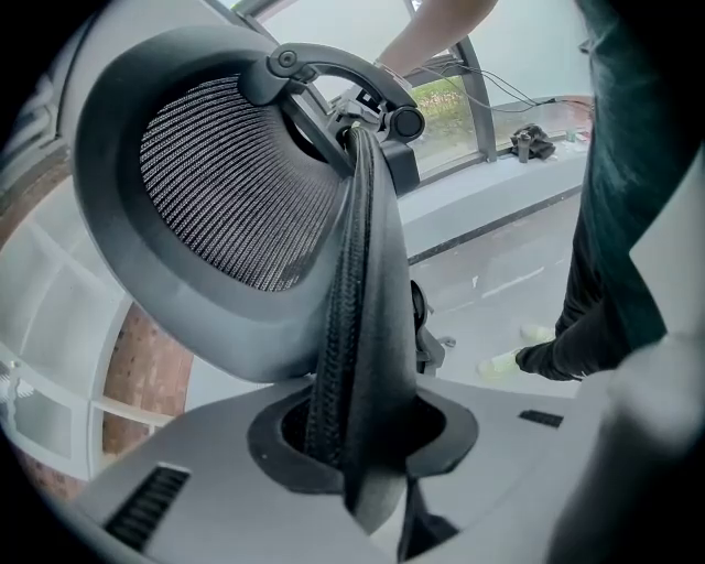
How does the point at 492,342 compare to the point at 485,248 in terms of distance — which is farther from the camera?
the point at 485,248

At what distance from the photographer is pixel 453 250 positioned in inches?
43.86

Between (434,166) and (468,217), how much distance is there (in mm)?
458

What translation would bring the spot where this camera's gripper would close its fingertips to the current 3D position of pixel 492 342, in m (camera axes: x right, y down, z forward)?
(0.797, 0.294, 0.660)

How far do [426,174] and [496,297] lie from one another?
3.132 feet

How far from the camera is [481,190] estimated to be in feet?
2.497

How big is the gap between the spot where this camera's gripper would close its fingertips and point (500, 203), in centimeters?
129.0

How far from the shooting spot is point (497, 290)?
0.854 metres

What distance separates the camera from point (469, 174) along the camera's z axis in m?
0.848

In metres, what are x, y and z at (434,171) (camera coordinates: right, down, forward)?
(0.570, -0.791, 0.984)

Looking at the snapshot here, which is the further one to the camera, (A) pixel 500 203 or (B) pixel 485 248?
(B) pixel 485 248

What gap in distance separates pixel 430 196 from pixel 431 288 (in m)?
0.629

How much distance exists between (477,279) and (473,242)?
28.8 centimetres

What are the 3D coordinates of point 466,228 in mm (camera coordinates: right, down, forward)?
(761, -367, 975)

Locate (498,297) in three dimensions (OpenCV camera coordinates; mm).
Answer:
(890, 96, 835)

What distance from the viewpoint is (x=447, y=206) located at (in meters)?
0.870

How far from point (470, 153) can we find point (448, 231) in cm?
62.8

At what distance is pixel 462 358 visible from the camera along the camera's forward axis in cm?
83.6

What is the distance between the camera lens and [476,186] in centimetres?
78.9

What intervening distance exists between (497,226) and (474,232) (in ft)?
0.633

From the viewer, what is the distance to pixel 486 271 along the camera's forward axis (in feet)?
3.054

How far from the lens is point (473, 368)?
77.3cm

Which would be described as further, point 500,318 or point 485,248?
point 485,248

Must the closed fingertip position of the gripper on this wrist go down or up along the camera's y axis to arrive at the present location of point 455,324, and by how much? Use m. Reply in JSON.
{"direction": "down", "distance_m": 0.215}
